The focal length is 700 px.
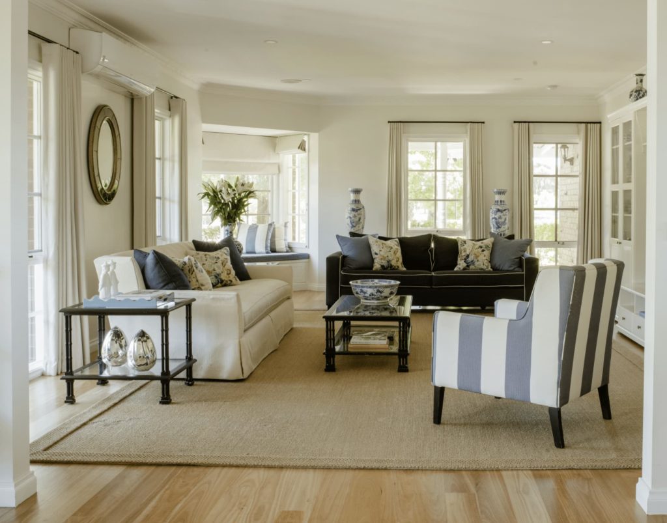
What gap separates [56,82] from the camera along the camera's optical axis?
191 inches

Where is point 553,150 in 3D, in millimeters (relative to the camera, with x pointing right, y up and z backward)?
(2933, 1482, -9375)

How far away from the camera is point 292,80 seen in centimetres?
813

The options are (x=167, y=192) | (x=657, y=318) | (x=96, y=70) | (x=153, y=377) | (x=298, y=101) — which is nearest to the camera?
(x=657, y=318)

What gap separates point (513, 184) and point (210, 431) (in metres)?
6.79

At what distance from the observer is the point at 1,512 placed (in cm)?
260

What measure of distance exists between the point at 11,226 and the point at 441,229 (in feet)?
24.1

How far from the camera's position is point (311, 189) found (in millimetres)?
9641

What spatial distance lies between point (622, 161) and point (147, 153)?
448 cm

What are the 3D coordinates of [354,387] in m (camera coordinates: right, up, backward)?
(0.13, -0.80, -4.48)

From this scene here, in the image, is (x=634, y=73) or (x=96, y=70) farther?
(x=634, y=73)

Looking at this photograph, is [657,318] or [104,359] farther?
[104,359]

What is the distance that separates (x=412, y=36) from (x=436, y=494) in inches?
172

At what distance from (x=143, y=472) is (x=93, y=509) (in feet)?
1.27

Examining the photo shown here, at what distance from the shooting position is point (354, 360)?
529 cm

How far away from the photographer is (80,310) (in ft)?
13.3

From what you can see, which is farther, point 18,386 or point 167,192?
point 167,192

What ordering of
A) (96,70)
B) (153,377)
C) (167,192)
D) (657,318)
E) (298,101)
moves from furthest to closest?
(298,101) → (167,192) → (96,70) → (153,377) → (657,318)

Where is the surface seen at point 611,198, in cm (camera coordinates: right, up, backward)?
(286, 65, -725)

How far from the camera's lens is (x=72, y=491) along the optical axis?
281 centimetres

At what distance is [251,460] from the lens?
312cm

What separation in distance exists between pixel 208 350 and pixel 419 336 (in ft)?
7.65

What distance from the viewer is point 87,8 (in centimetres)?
525
